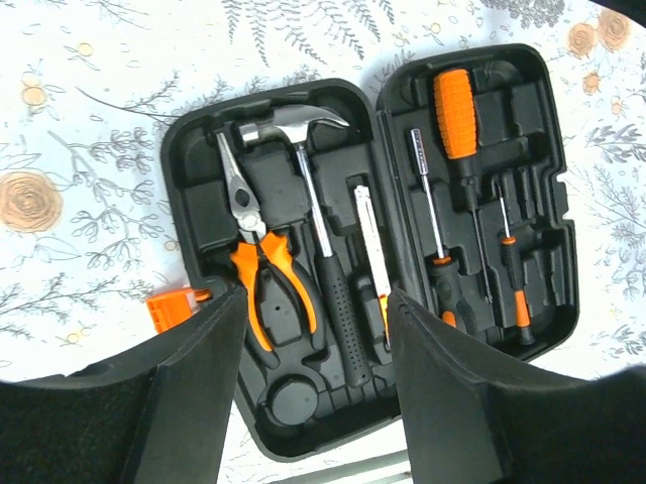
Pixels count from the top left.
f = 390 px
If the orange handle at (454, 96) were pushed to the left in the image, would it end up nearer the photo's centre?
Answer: yes
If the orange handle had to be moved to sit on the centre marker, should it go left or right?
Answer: left
